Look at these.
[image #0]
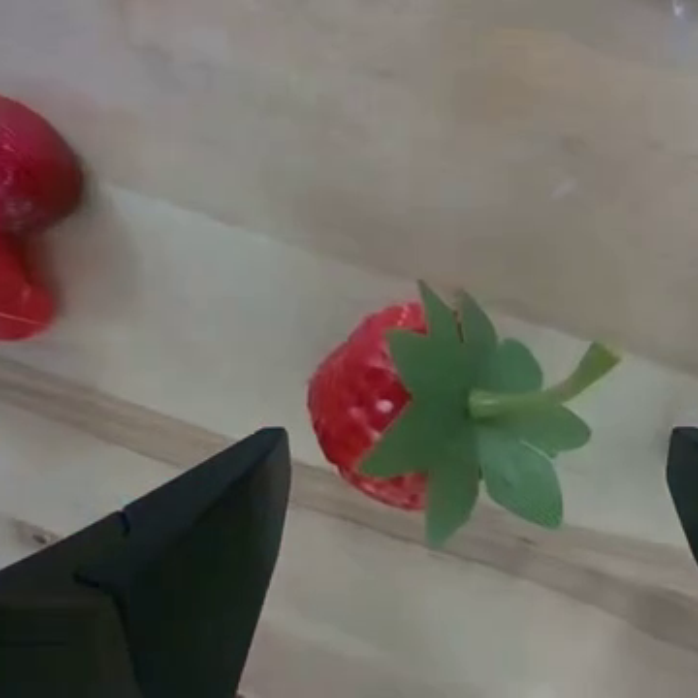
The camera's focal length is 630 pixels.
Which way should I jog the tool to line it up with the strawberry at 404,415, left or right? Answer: Left.
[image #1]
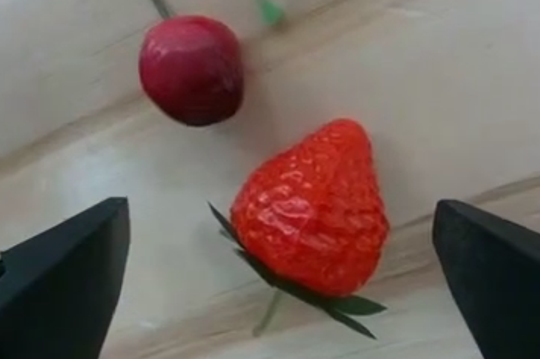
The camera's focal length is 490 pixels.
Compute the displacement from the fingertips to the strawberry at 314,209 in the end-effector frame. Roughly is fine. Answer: Right 0.00 m, up 0.01 m, back 0.02 m.
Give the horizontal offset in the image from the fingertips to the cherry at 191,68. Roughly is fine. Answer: Left 0.02 m.
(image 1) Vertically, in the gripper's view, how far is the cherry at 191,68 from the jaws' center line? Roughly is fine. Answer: Up 0.04 m.
